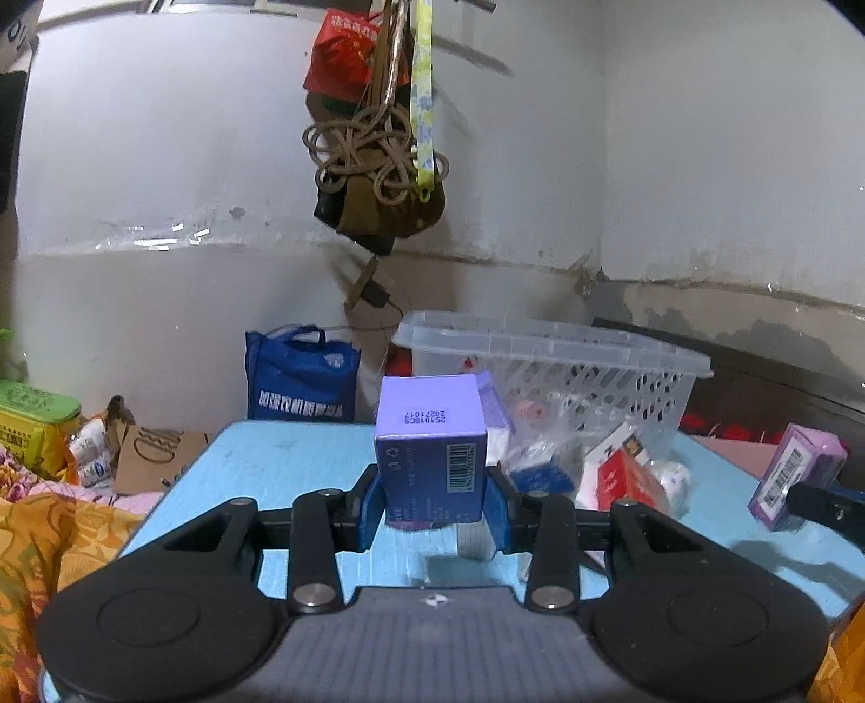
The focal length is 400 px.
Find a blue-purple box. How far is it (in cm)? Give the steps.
Position in the image: (429, 453)
Edge pixels: (376, 454), (486, 451)
Apparent size = √((486 - 376)² + (454 - 451)²) = 110 px
Actual size ≈ 3.5 cm
Distance from the camera = focal length × actual size / apparent size = 400 × 3.5 / 110 = 12.7 cm
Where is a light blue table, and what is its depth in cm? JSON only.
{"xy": [280, 459], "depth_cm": 35.1}
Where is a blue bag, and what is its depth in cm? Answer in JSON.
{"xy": [300, 372], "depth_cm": 83.7}
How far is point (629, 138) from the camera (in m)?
1.144
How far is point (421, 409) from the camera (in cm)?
13.4
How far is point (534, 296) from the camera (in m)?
1.259
